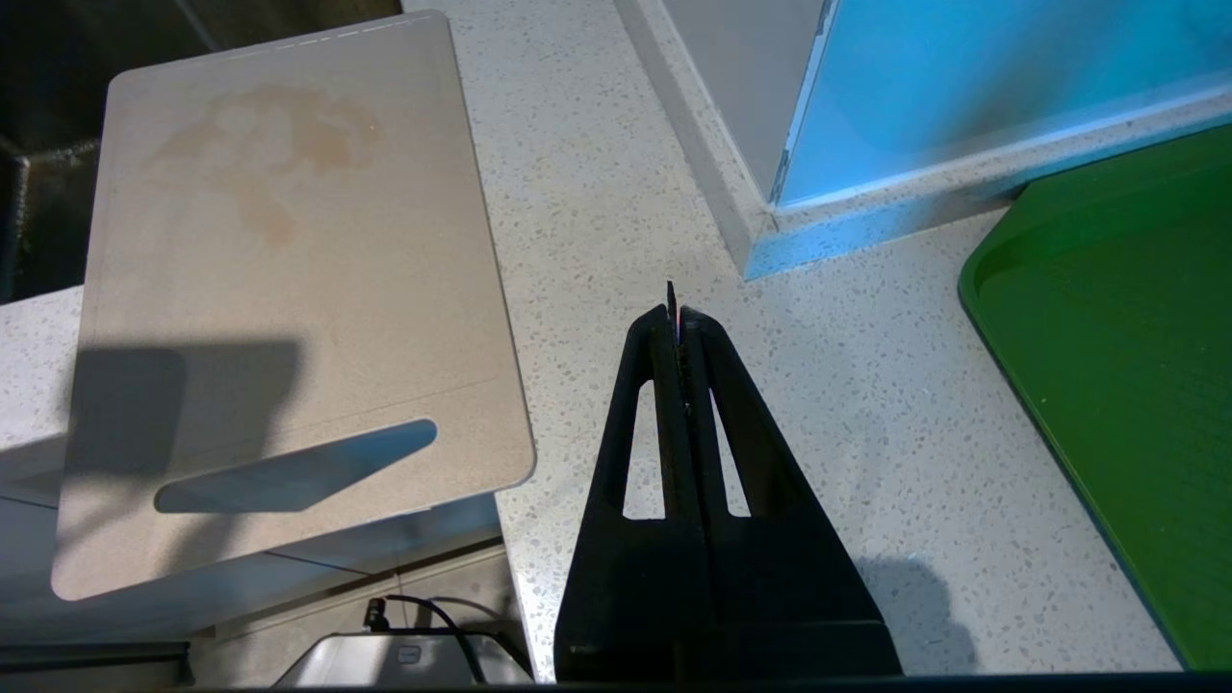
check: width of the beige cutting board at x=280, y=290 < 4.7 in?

nope

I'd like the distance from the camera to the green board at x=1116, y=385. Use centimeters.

33.9 cm

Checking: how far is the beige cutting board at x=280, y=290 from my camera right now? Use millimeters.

382 mm

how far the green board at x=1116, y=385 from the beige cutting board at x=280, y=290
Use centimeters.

49.3 cm

